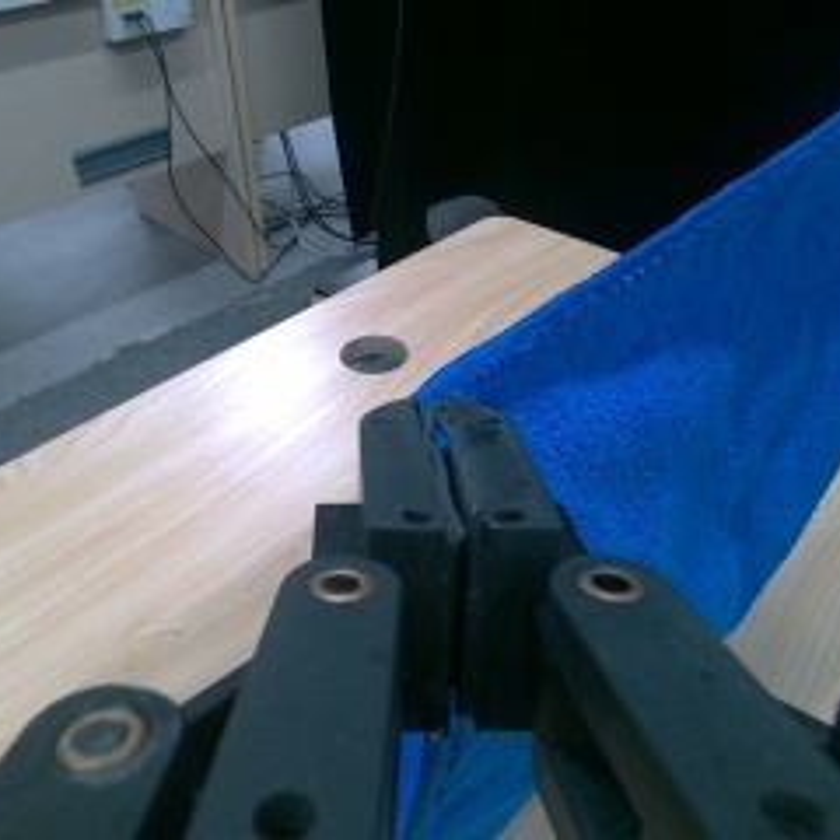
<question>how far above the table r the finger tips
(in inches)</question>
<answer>The tips are 9.3 inches up.</answer>
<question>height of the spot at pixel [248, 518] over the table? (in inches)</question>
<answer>It's 0.0 inches up.</answer>
